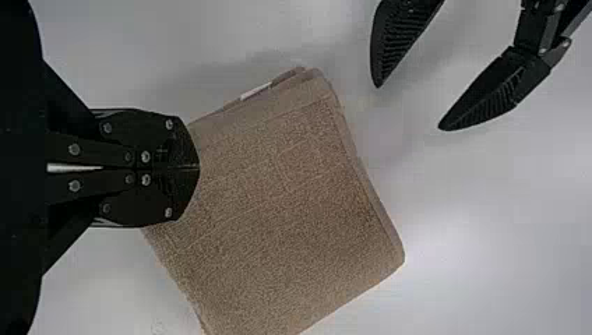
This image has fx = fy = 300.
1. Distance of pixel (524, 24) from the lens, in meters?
0.214 m.
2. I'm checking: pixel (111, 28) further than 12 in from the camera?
Nope.
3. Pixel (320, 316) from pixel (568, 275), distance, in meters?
0.391 m.
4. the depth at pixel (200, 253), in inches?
8.0 in.
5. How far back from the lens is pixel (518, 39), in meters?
0.222 m.
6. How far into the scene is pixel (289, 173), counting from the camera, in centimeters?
22.5 cm.
